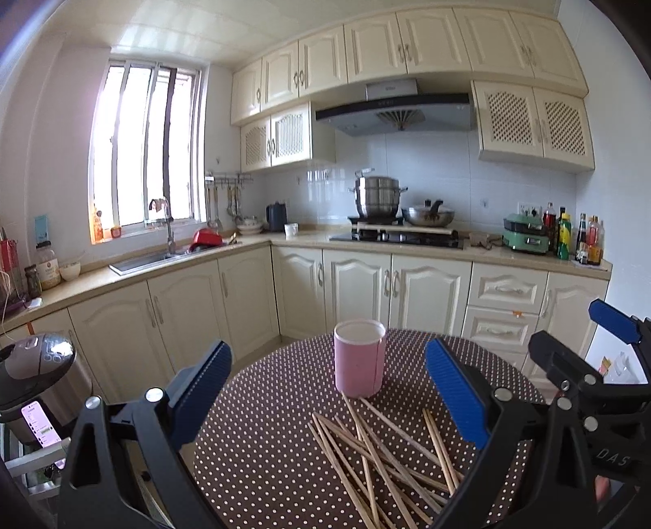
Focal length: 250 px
* **lens-to-spot at pixel <206, 192> distance:** 1.72 meters
* **the spot at pixel <152, 112> distance to camera:** 1.23 meters
* **the spot at pixel <252, 344> compared to the spot at pixel <273, 417>, nearer:** The spot at pixel <273, 417>
* **the spot at pixel <217, 338> z-depth:** 1.30 meters
* **the spot at pixel <293, 217> z-depth:** 2.21 meters
* **measured distance the spot at pixel <217, 338> to the spot at pixel <206, 192>:** 1.13 meters
